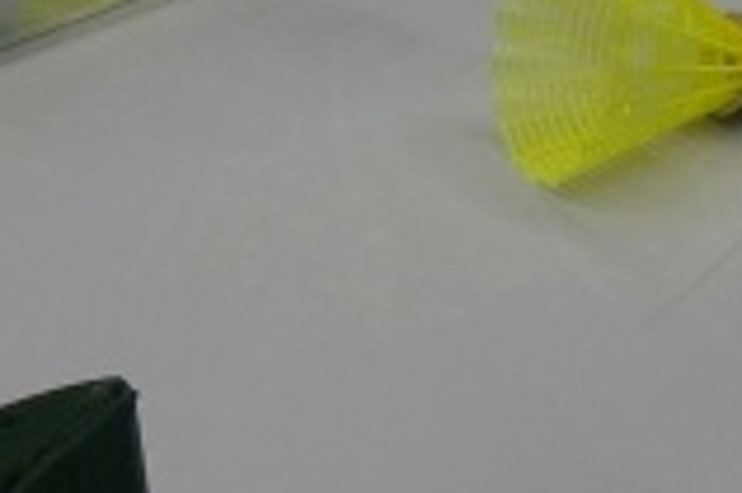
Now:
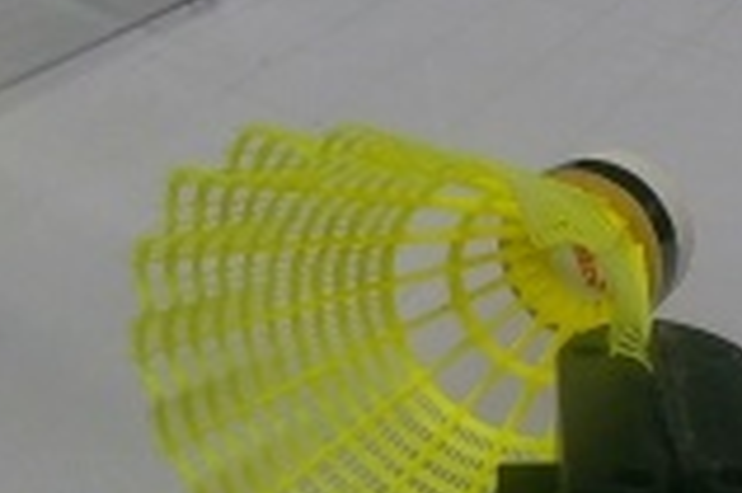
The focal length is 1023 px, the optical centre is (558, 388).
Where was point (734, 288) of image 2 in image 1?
hidden
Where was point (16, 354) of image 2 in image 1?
[245, 77]
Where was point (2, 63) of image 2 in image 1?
out of view
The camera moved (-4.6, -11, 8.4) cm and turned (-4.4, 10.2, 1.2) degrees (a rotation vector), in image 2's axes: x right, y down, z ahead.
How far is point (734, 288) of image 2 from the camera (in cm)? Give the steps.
In image 1: hidden, so can't triangulate
Estimated depth ~ 22.8 cm
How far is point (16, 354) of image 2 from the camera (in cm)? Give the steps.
In image 1: (245, 77)
Lens distortion: small
Corrected for the turn = (245, 77) rotated by (4.4, -10.2, -1.2) degrees = (11, -30)
Disparity in y = -30 - 354 = -384 px
Pixels from centre = -30 - 388 = -418 px
Depth = (focal length * move down - pixels from centre * move ahead) / disparity = (1023 * (-11) - (-418) * 8.4) / (-384) = (-11253 - (-3511.2)) / (-384) = -7741.8 / (-384) = 20.2 cm
